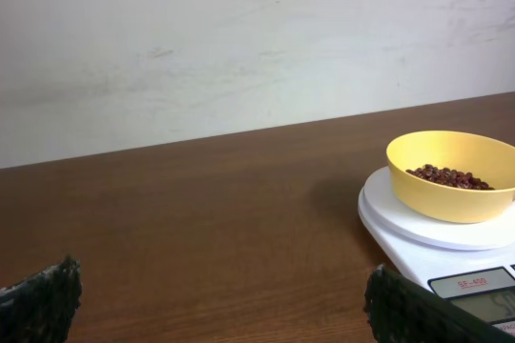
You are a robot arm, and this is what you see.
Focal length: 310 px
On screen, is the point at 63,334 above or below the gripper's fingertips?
In the camera image, the point at 63,334 is below the gripper's fingertips.

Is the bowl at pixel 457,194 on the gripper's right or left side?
The answer is right.

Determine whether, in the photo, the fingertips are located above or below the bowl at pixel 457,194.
The fingertips appear below the bowl at pixel 457,194 in the photo.

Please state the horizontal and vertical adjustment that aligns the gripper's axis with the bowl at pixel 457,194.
Move the gripper 19.3 centimeters right and 5.8 centimeters down.

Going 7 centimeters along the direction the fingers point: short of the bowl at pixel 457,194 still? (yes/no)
Yes

